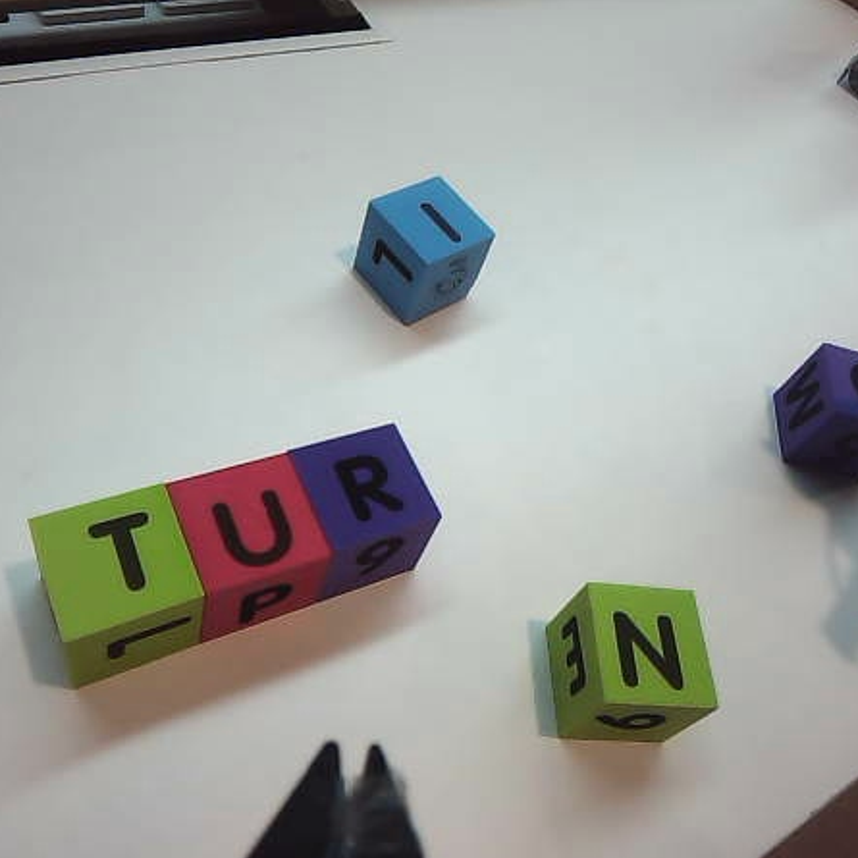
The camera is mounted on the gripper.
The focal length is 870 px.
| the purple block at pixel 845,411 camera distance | 46.9 cm |
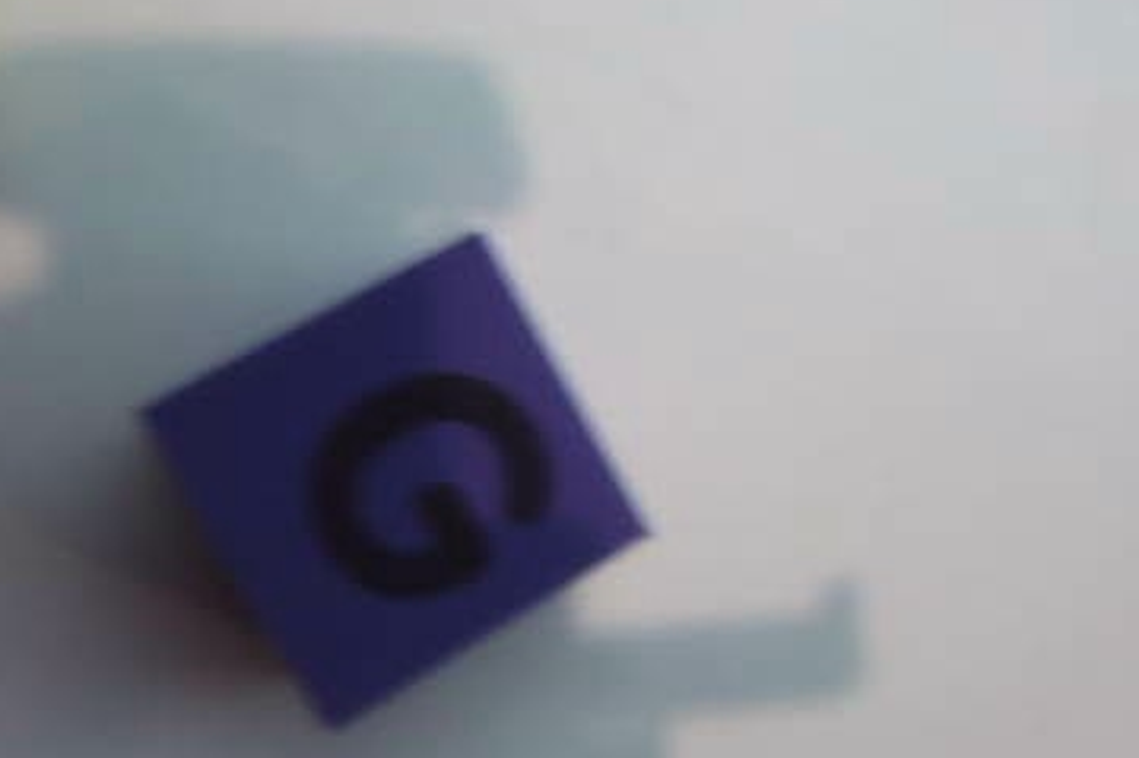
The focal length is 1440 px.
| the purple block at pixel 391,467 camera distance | 19.5 cm |
